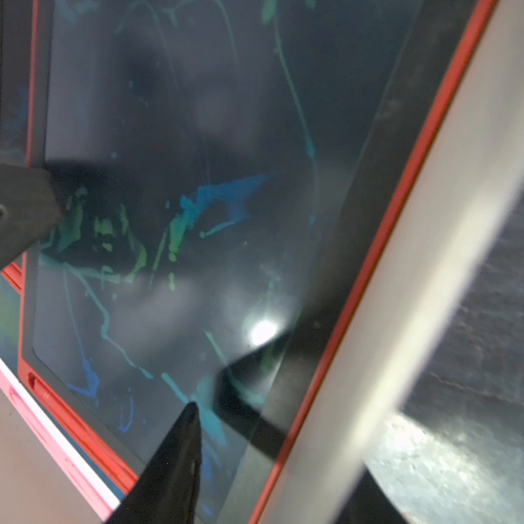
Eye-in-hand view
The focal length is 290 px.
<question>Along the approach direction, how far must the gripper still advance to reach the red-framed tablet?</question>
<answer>2.3 centimetres</answer>
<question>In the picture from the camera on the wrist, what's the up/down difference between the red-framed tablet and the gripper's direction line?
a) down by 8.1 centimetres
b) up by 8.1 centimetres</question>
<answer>b)</answer>
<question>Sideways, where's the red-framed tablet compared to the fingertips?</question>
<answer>Left by 0.6 centimetres</answer>
